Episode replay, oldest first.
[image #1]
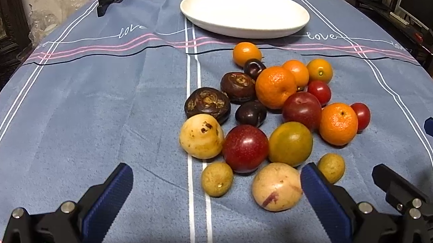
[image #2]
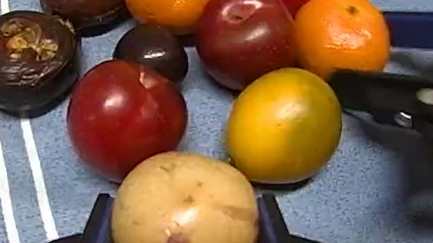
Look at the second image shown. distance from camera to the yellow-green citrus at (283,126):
0.13 meters
